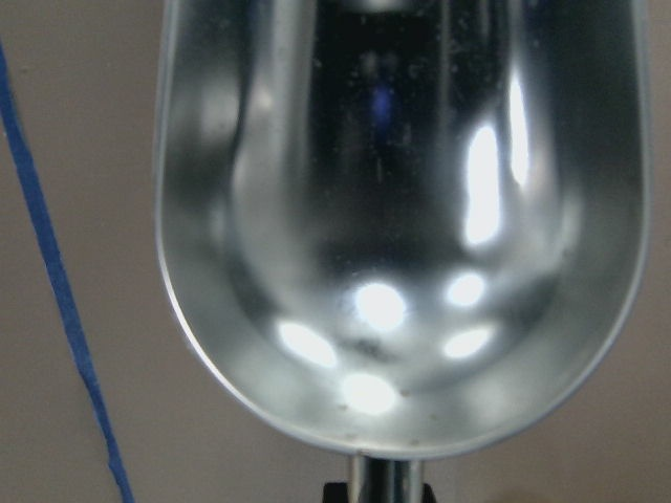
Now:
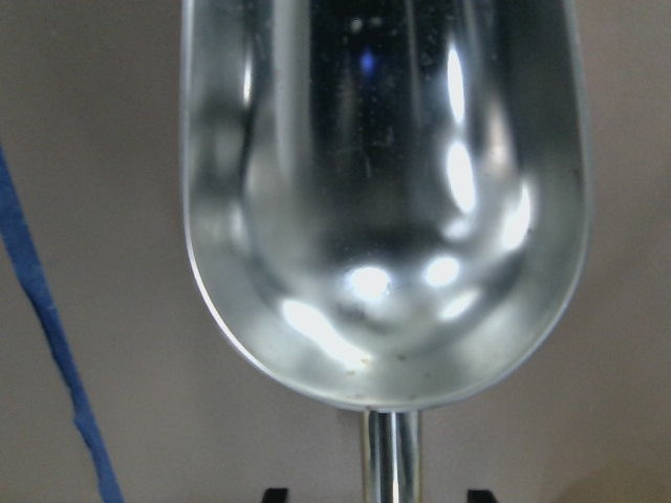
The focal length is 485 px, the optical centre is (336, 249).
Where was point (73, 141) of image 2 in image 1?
[112, 281]
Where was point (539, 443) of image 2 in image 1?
[443, 472]
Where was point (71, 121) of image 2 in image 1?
[111, 269]
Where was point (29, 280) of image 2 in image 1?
[83, 366]
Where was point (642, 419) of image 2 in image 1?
[516, 450]
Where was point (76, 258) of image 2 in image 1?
[112, 350]
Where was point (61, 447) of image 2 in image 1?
[99, 487]
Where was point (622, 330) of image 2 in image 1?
hidden
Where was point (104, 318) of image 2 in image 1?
[129, 389]
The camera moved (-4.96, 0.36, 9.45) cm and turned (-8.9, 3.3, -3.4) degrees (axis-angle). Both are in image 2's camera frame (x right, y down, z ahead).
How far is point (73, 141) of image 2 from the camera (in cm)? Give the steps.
Same point in image 1: (112, 281)
Lens distortion: small
With the camera's turn undone = (112, 281) rotated by (8.9, -3.3, 3.4) degrees = (77, 191)
Disparity in y = 191 − 141 = 50 px
Pixels from centre = 191 − 249 = -58 px
Depth = (focal length × move down − pixels from centre × move ahead) ÷ disparity = (485 × 0.36 − (-58) × 9.45) ÷ 50 = (174.6 − (-548.1)) ÷ 50 = 722.7 ÷ 50 = 14.5 cm
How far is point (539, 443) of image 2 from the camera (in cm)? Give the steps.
Same point in image 1: (443, 472)
Lens distortion: small
With the camera's turn undone = (443, 472) rotated by (8.9, -3.3, 3.4) degrees = (399, 389)
Disparity in x = 399 − 539 = -140 px
Pixels from centre = 399 − 336 = 63 px
Depth = (focal length × move right − pixels from centre × move ahead) ÷ disparity = (485 × (-4.96) − 63 × 9.45) ÷ (-140) = (-2405.6 − 595.35) ÷ (-140) = -3000.95 ÷ (-140) = 21.4 cm
